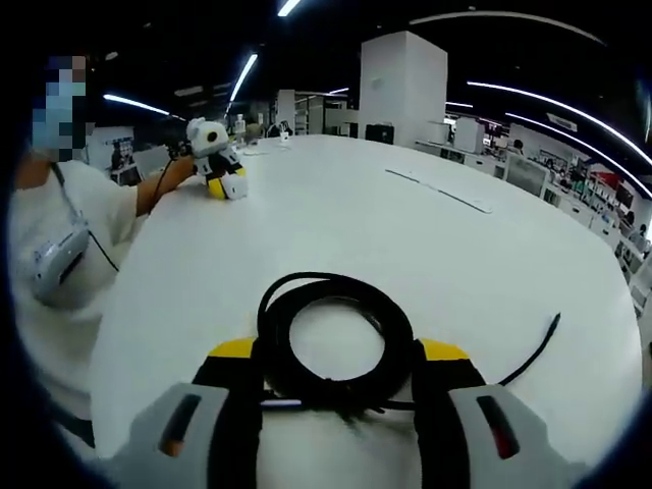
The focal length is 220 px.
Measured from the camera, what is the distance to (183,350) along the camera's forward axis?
0.104 meters

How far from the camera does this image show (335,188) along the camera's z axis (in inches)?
15.06

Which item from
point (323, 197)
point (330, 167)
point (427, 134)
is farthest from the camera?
point (427, 134)

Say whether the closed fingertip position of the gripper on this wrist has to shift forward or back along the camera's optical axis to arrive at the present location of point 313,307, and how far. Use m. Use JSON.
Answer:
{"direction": "forward", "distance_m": 0.023}

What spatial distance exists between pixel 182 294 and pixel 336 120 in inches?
259.85

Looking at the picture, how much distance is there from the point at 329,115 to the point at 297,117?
1.045m

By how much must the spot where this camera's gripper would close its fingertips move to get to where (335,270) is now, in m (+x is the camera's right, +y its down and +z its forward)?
(-0.013, -0.037, 0.059)

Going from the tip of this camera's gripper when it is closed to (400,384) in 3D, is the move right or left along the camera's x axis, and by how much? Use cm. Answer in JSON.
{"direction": "right", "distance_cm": 2.1}

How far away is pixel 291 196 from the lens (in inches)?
13.66

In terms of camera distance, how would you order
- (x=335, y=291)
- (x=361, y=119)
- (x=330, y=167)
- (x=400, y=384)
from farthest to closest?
(x=361, y=119), (x=330, y=167), (x=335, y=291), (x=400, y=384)

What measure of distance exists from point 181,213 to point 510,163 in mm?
2250

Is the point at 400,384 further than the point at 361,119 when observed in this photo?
No

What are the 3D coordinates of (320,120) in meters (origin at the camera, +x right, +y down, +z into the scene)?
(-0.529, -3.923, 5.722)

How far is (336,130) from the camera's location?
5684 millimetres

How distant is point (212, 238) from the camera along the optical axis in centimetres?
22.4

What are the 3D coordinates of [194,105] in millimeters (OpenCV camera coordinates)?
(-4373, -4378, 4325)

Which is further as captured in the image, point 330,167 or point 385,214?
point 330,167

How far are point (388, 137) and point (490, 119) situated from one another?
3370 millimetres

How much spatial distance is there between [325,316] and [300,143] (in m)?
1.205

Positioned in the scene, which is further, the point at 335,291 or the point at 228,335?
the point at 335,291

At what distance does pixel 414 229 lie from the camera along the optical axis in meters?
0.258

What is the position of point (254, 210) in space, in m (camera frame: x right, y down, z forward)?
(-0.122, -0.057, 0.295)

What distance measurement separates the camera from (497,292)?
16.1cm

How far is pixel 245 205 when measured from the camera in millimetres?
313

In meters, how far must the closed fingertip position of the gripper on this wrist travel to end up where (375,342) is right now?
0.013

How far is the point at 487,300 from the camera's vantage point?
153 millimetres

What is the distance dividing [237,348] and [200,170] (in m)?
0.387
